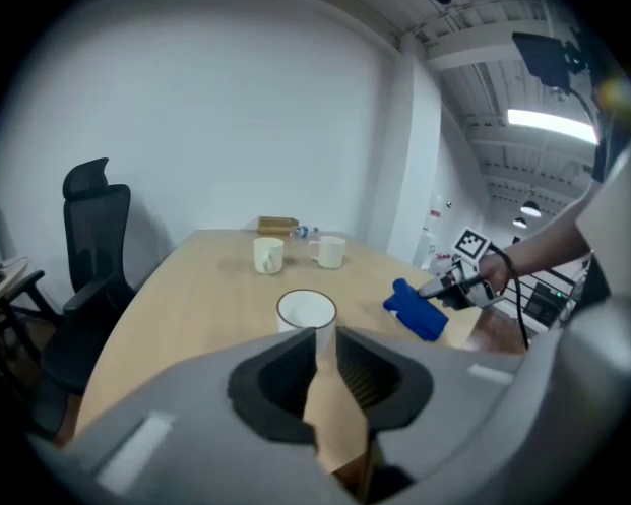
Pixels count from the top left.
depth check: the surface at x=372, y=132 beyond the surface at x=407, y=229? No.
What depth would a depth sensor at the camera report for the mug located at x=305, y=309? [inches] About 8.3 inches from the camera.
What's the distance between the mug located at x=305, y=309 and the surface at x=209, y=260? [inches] roughly 16.1 inches
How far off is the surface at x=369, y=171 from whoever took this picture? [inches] It's 42.8 inches away.
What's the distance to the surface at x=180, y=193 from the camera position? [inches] I'd say 25.1 inches.
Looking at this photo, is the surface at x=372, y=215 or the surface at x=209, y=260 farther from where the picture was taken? The surface at x=372, y=215 is more distant.
